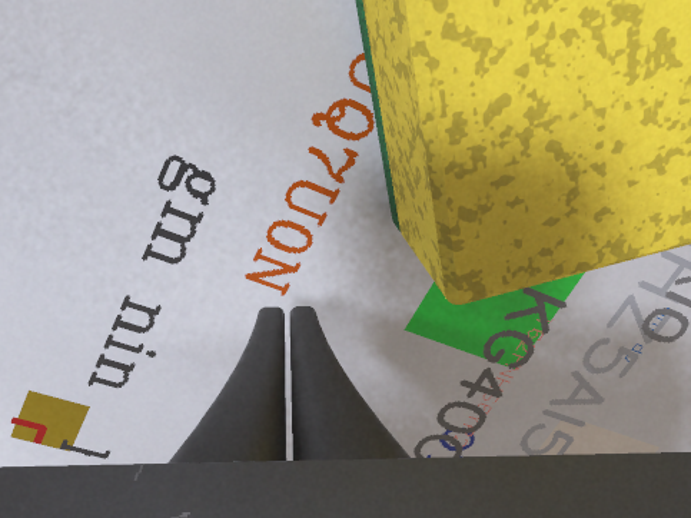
How far the fingers are from the sponge near (524, 26)?
1: 2.9 inches
2: 1.9 inches
=> 1
Exercise: find the lateral displacement from the fingertips to the point at (355, 46).
=> right by 0.6 inches
Which way is the point at (524, 394), left or right of the gripper jaws?
1: right
2: left
=> 1
what is distance of the point at (355, 46) to the camera
1: 5.1 inches
2: 1.9 inches
3: 3.1 inches
=> 1
tcp to the point at (658, 432) along the approach axis, how far
1: 1.6 inches
2: 2.9 inches
=> 1
